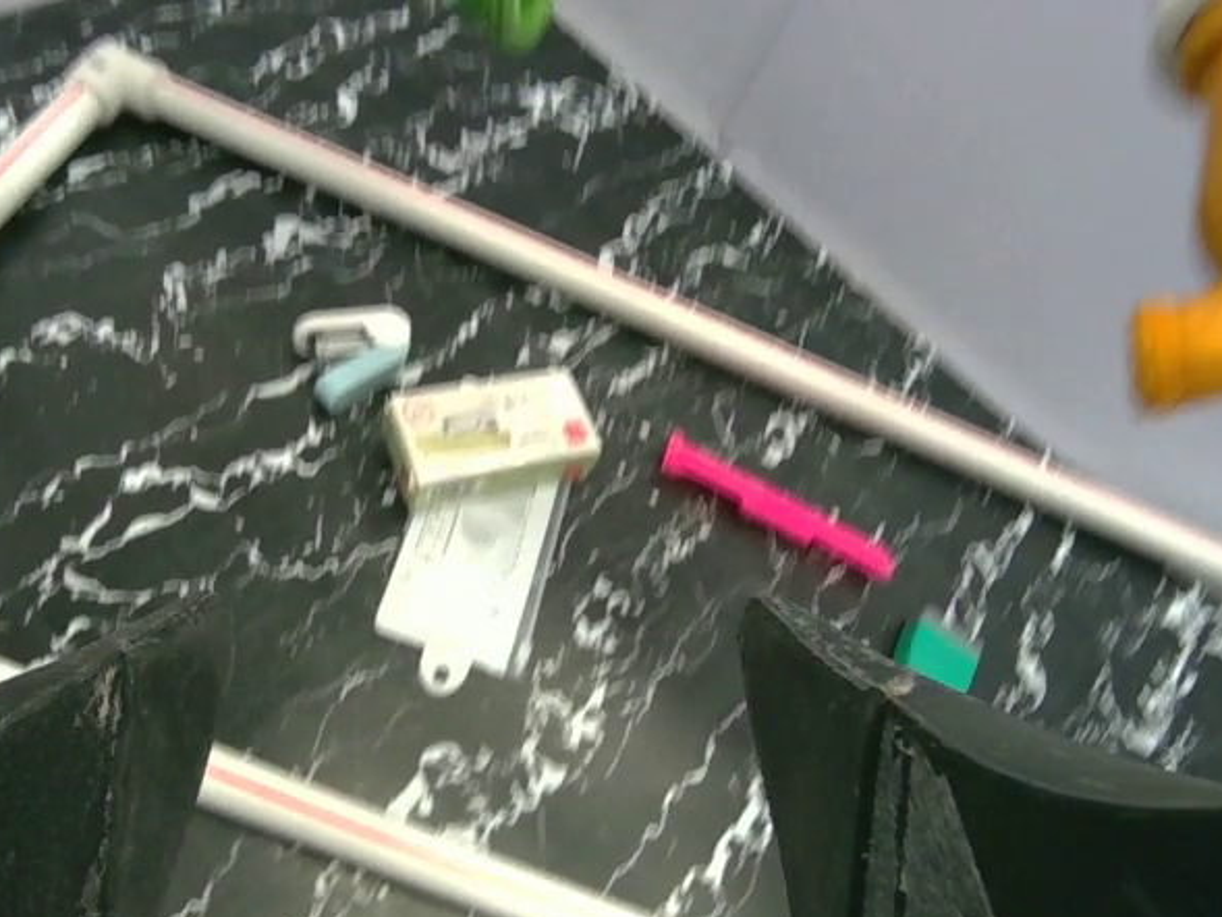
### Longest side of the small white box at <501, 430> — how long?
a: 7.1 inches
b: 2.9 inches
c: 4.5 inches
c

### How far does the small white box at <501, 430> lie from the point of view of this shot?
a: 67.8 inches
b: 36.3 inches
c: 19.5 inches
c

